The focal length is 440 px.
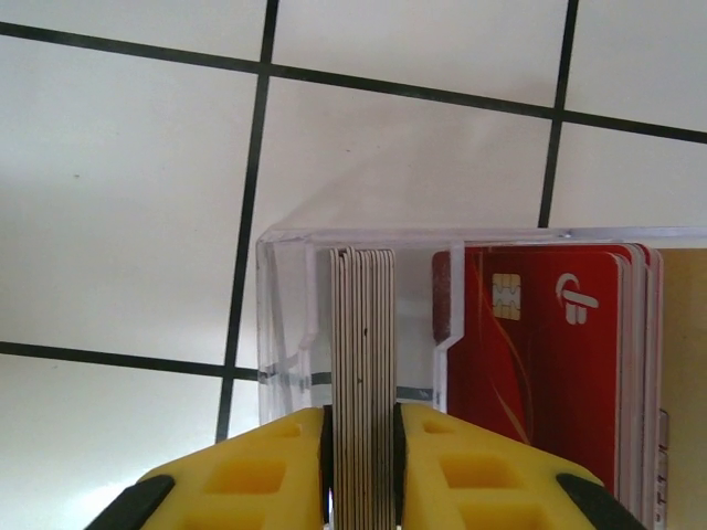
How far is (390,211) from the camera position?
0.478 feet

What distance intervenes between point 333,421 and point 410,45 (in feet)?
0.397

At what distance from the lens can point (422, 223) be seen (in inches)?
5.77

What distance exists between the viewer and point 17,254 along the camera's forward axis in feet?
0.453

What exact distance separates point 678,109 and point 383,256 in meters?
0.137

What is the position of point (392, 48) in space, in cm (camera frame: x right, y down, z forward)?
(1.3, -7.3, 14.3)

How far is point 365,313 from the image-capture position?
0.278 feet

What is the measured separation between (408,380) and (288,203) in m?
0.071

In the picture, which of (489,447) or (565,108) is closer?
(489,447)

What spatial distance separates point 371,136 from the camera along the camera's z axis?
0.473 ft

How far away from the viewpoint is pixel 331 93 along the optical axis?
0.468 ft

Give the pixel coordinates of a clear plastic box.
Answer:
[285, 320]

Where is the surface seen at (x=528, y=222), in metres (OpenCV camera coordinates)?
(0.060, -0.016, 0.149)

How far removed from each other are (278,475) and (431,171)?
10.9cm

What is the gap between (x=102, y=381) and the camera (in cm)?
14.2

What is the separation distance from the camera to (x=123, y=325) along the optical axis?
14.1cm

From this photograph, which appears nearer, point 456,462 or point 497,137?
point 456,462
